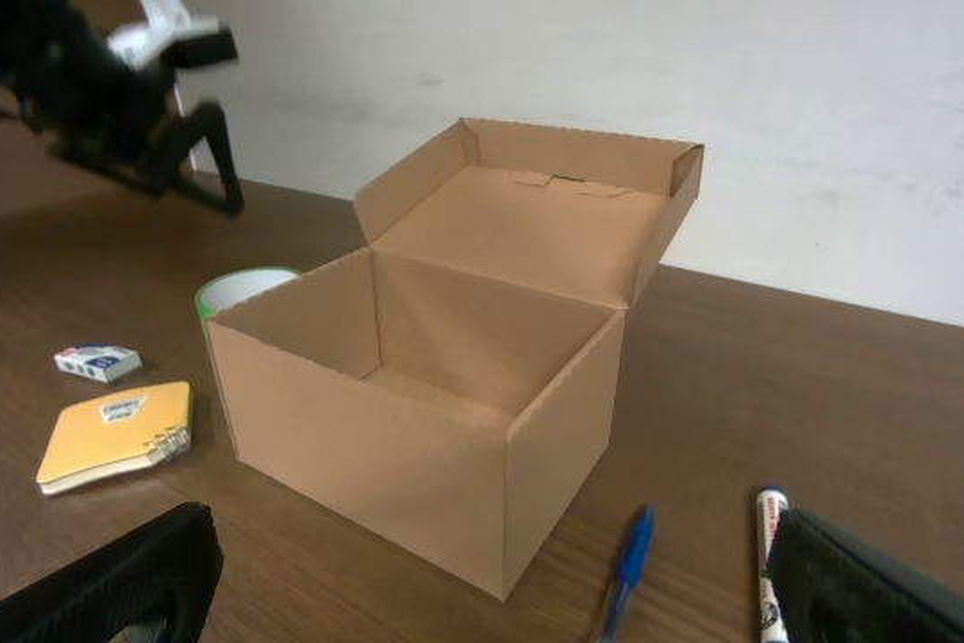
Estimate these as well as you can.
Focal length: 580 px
If the gripper is at the image centre, which way, right or left, must it move in the image to get away from the yellow spiral notepad?
=> right
To push the tape roll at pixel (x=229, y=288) off the farther of the photo's left and right edges, which side of it do I poke, left or right?
=> left
Turned upside down by a half turn, would the image show the yellow spiral notepad in its left half?
=> no
